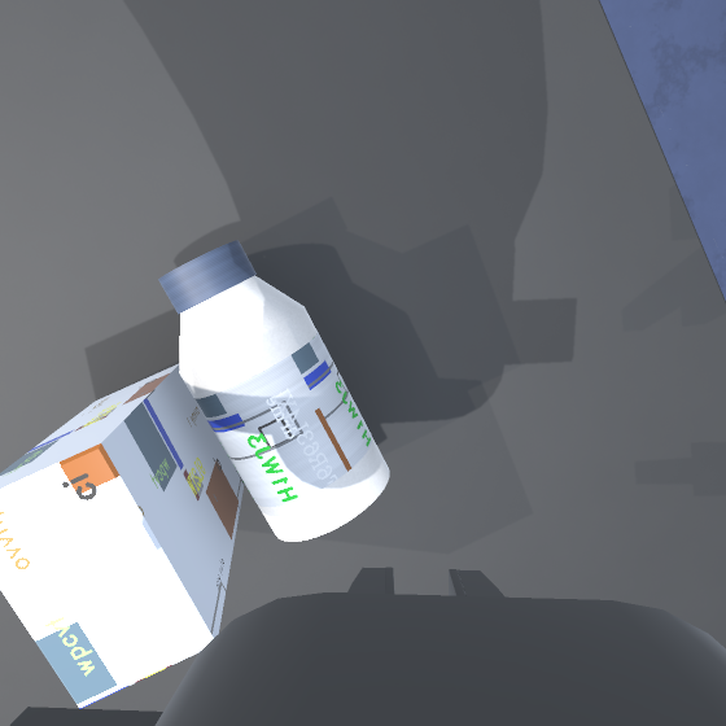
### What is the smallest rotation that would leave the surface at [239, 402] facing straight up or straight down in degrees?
19

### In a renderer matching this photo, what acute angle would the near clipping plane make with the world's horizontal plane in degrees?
13

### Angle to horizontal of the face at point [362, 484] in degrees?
35

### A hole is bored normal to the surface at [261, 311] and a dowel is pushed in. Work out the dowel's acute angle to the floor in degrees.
45

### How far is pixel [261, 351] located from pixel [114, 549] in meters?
0.072

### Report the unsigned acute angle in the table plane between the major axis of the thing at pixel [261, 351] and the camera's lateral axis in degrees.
63

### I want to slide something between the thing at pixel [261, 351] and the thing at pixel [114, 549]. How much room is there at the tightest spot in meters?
0.004

